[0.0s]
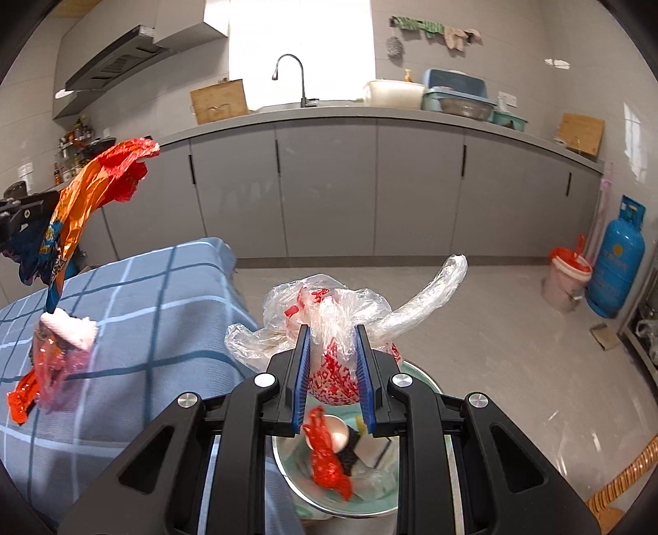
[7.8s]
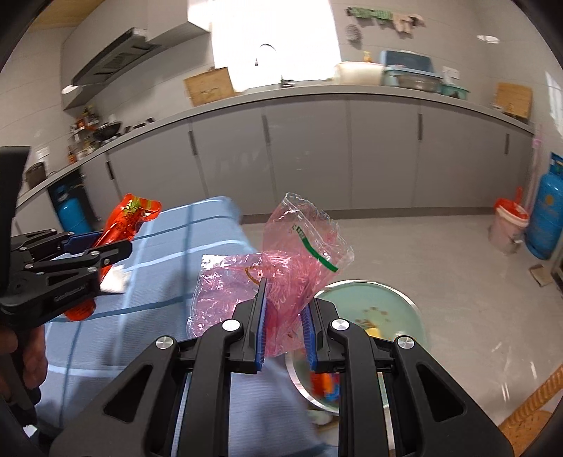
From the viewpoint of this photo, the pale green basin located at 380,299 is 34.8 cm away.
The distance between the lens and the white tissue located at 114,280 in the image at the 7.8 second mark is 26.5 cm.
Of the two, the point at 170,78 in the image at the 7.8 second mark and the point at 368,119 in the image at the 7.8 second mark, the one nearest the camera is the point at 368,119 in the image at the 7.8 second mark.
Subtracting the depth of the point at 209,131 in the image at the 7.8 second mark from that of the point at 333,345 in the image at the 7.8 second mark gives -99.8 cm.
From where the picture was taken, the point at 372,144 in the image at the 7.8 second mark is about 101.5 cm away.
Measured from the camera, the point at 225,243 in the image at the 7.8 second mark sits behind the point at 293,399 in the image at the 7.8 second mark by 18.4 cm.
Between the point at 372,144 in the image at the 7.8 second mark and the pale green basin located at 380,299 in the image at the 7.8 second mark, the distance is 93.2 cm.
